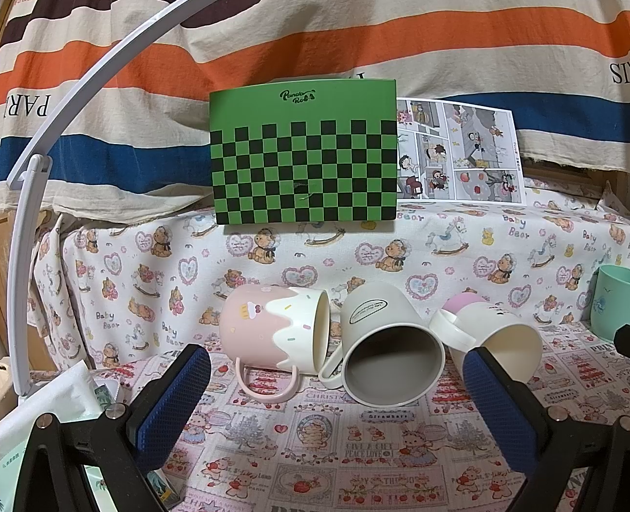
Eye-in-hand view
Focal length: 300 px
Comparing point 171,484 with point 482,91, the object at greater depth is point 482,91.
From the lens, point 547,169 is about 36 centimeters away.
Point 560,399 appears at a camera distance of 18 centimeters.
